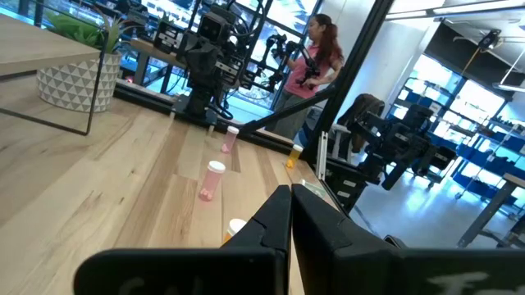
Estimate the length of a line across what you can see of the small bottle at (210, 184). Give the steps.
Real size ≈ 6.6 cm
Endpoints: (206, 200), (218, 162)
Size in the image = sqrt((218 - 206)^2 + (200 - 162)^2) = 40 px
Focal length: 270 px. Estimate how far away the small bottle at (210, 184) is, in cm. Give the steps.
Depth = focal length * real size / size in the image = 270 * 6.6 / 40 = 44.5 cm
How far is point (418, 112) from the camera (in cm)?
79.4
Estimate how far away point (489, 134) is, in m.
4.110
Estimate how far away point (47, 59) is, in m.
0.281
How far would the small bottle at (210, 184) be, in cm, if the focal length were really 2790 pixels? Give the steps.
Depth = focal length * real size / size in the image = 2790 * 6.6 / 40 = 460.4 cm
